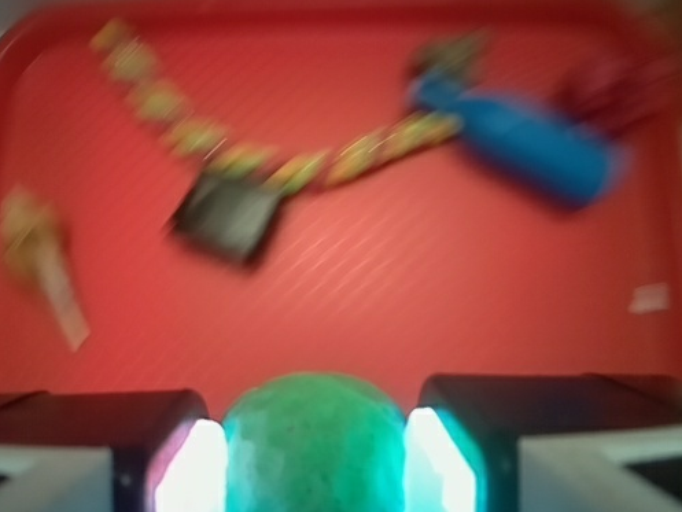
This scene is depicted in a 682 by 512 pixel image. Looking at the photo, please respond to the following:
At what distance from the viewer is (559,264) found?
24.2cm

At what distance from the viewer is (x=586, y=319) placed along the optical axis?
0.238 metres

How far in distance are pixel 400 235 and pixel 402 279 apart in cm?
2.3

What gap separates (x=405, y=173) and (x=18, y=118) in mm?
227

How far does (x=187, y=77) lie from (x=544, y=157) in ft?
0.644

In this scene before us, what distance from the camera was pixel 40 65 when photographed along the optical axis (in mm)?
249

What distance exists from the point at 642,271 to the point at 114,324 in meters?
0.280

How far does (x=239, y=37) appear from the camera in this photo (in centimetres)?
25.4

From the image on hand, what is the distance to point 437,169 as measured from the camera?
0.246 meters

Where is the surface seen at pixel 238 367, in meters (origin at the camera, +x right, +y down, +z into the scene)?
(-0.052, 0.057, 0.227)

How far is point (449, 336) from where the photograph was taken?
234 mm

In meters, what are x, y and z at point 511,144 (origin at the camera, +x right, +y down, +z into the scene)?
(0.086, -0.056, 0.234)

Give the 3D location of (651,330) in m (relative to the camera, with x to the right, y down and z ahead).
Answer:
(0.160, 0.038, 0.237)

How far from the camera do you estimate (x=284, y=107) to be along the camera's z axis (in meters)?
0.248

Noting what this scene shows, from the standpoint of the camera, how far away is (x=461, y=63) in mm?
248

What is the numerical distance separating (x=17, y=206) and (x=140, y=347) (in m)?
0.107

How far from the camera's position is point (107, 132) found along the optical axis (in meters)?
0.243

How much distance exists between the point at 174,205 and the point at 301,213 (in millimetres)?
69
